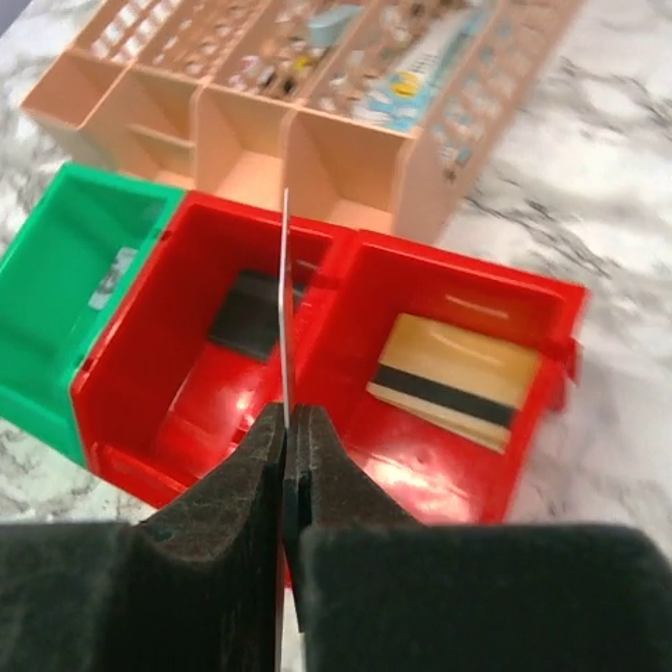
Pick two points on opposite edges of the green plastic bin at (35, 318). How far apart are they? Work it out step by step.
Physical size ~ 17.8 cm
Edge pixels: (11, 420), (102, 171)
Size in pixels = sqrt((102 - 11)**2 + (420 - 171)**2) = 265 px
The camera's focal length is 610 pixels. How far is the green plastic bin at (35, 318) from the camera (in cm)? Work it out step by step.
Depth = focal length * physical size / size in pixels = 610 * 17.8 / 265 = 41.0 cm
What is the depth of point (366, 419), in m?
0.355
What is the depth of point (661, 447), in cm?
30.1
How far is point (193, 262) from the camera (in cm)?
38.4
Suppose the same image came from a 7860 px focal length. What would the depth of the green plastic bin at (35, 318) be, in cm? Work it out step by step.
Depth = focal length * physical size / size in pixels = 7860 * 17.8 / 265 = 528.0 cm
